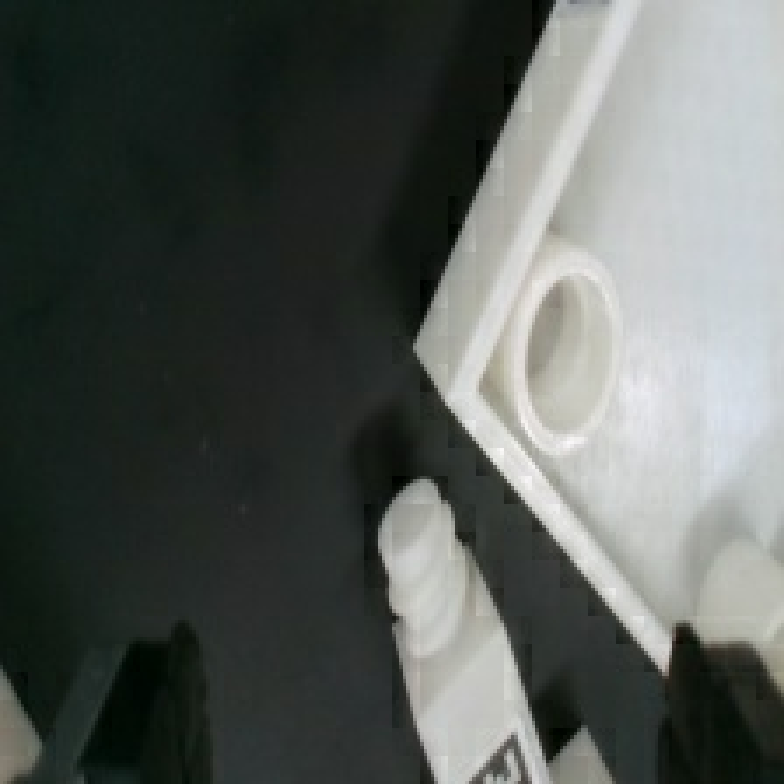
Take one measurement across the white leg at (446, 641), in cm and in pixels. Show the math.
Real span ≈ 3.1 cm
Opposite edges: (400, 656), (501, 625)
Apparent span = √((501 − 400)² + (656 − 625)²) = 106 px
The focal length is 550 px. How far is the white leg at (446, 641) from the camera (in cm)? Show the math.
Distance from the camera = focal length × real span ÷ apparent span = 550 × 3.1 ÷ 106 = 16.1 cm
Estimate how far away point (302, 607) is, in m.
0.17
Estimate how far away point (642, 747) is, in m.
0.22
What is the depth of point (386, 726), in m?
0.19
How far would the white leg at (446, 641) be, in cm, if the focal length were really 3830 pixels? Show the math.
Distance from the camera = focal length × real span ÷ apparent span = 3830 × 3.1 ÷ 106 = 112.0 cm
